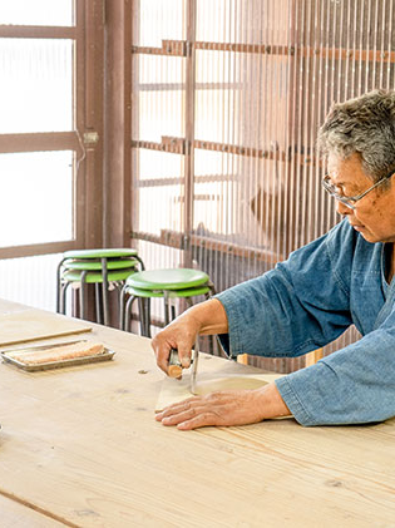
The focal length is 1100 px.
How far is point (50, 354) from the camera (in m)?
2.305
